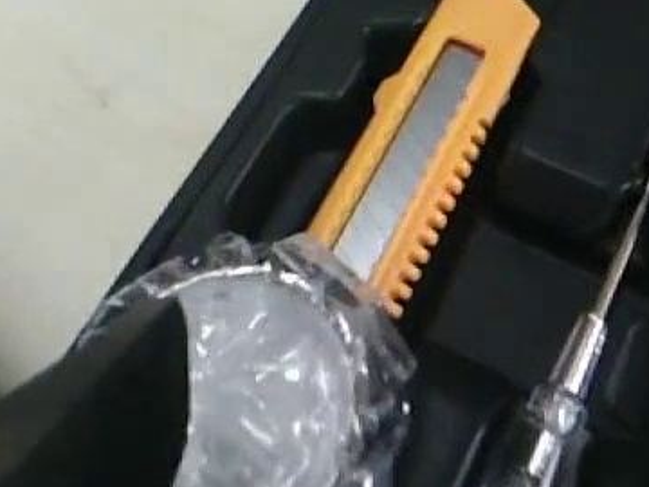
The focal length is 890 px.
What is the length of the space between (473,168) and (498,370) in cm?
4.4

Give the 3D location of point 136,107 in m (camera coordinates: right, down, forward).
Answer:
(-0.047, -0.034, 0.224)

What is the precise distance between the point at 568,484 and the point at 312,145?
8.9 cm

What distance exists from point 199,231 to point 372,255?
0.115ft

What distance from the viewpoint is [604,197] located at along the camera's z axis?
177 mm

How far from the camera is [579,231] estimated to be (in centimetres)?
18.3

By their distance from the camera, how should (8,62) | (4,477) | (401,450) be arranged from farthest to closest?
(8,62), (401,450), (4,477)

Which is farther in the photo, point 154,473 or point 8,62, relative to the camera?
point 8,62

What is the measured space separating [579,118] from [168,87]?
103 mm

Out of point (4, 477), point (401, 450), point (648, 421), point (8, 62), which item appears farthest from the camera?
point (8, 62)

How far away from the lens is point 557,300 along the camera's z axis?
0.18 m

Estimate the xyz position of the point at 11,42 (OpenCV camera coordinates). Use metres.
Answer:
(-0.081, -0.053, 0.236)

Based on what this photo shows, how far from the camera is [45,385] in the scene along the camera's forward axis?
95mm

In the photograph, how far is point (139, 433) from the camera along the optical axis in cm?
9.6

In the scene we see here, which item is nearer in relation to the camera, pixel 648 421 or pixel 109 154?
pixel 648 421

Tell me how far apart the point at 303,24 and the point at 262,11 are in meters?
0.04

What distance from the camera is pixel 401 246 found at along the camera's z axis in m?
0.18

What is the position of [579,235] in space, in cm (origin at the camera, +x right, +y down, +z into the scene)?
(5.3, -0.2, 18.3)

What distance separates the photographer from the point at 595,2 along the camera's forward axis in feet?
0.64

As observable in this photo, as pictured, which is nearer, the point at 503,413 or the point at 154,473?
the point at 154,473

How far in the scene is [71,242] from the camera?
0.693 ft

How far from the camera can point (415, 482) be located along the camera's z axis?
0.17 m

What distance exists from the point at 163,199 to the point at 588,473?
0.11 metres
